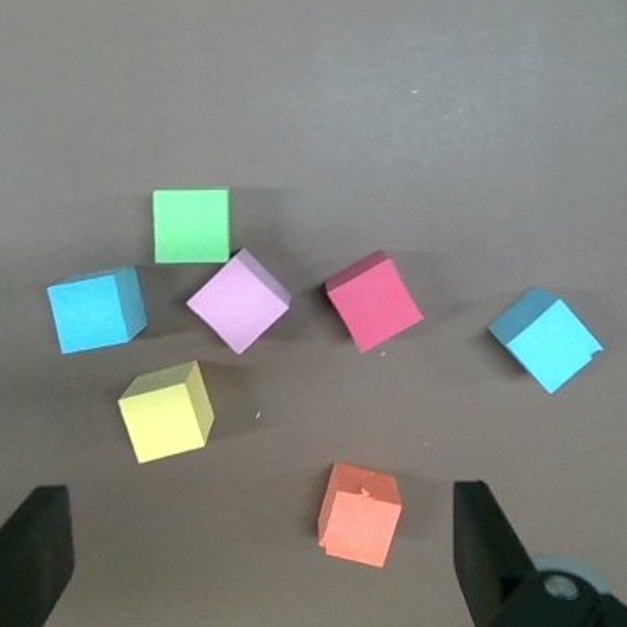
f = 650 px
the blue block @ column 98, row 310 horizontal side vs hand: left
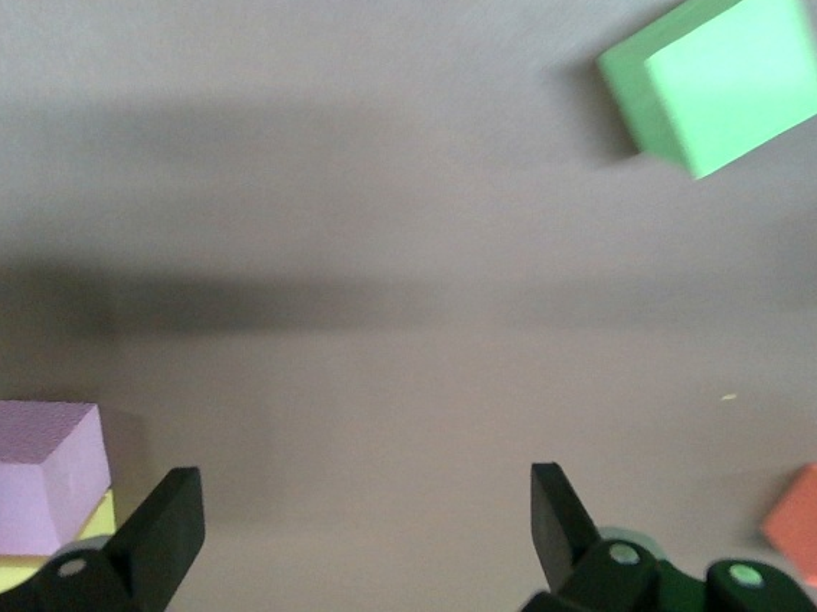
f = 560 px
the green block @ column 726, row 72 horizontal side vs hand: right
